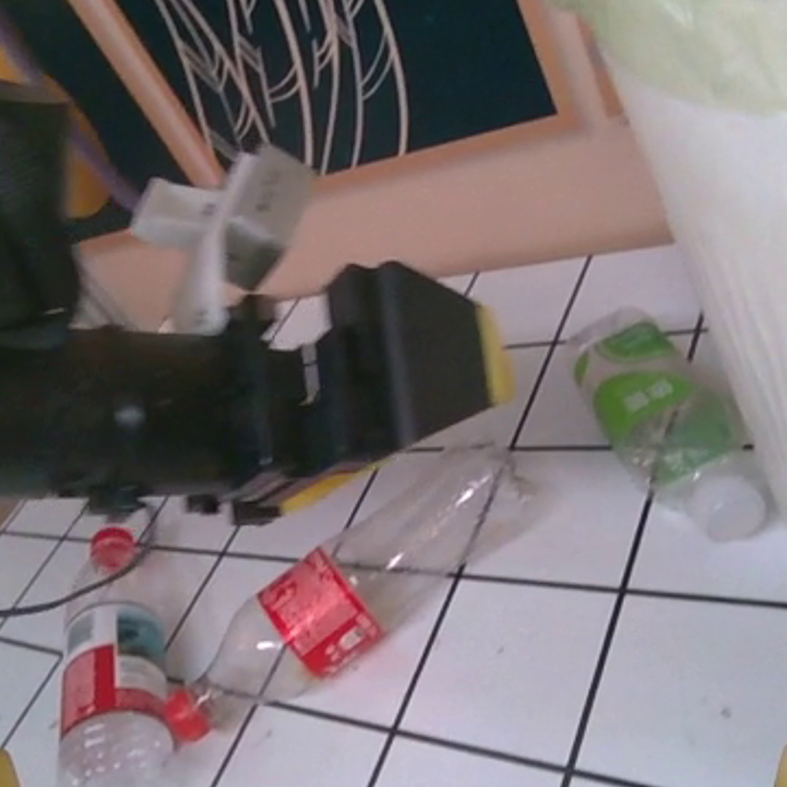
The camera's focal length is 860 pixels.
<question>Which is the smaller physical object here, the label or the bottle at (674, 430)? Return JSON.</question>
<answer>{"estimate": "label"}</answer>
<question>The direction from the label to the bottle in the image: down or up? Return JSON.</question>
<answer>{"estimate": "up"}</answer>
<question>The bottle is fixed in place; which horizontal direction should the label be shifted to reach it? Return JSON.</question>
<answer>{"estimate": "right"}</answer>
